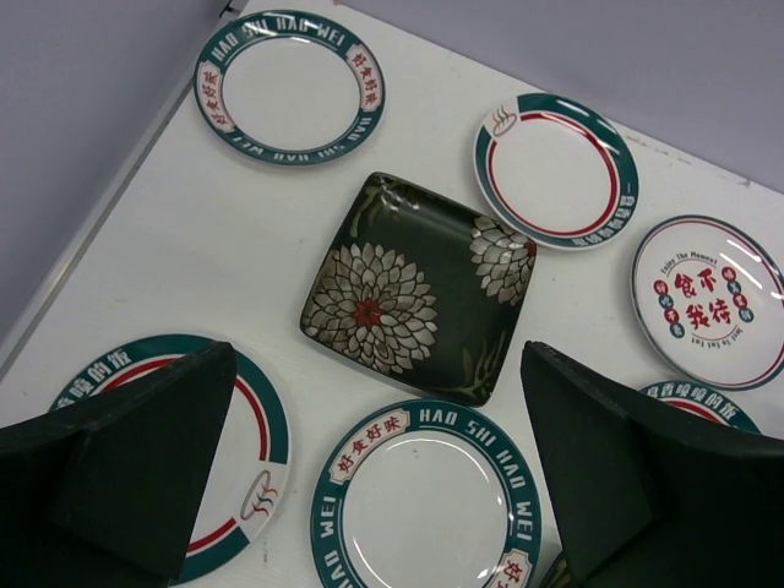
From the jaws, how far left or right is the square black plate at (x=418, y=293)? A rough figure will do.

Right by 3 centimetres

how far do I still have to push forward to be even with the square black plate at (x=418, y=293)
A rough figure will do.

Approximately 22 centimetres

